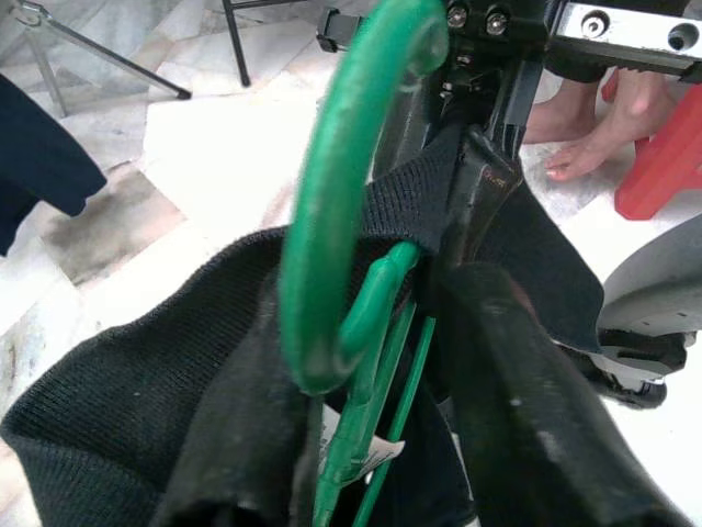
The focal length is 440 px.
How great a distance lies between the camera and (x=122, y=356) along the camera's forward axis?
0.096m

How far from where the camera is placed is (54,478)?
0.088 metres

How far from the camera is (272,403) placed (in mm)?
61

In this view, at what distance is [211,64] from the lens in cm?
117.8

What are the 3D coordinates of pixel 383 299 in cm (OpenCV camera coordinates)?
(0.5, 0.6, 7.6)

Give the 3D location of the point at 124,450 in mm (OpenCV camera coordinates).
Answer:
(-47, 38, 91)

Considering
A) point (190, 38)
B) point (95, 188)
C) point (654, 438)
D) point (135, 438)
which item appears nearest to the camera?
point (135, 438)

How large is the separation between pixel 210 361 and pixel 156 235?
0.997 meters

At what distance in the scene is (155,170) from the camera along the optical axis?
3.533 feet

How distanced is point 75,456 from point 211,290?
0.042 m

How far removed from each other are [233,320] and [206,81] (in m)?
1.217

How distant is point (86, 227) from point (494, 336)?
3.914 ft

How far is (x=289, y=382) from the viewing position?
0.208 ft

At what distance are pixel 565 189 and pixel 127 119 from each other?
1084 millimetres

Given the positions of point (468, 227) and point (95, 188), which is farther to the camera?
point (95, 188)

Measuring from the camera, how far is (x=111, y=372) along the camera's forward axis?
0.094m

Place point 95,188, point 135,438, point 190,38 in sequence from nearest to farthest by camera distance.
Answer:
point 135,438 → point 95,188 → point 190,38

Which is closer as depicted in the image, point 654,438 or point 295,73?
point 654,438

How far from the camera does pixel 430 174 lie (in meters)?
0.101

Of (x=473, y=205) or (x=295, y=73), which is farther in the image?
(x=295, y=73)

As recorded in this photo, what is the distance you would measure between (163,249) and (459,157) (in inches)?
38.57

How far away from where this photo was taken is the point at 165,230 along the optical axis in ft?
3.294

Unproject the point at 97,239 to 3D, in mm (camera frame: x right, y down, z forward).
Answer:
(-599, -60, 1036)
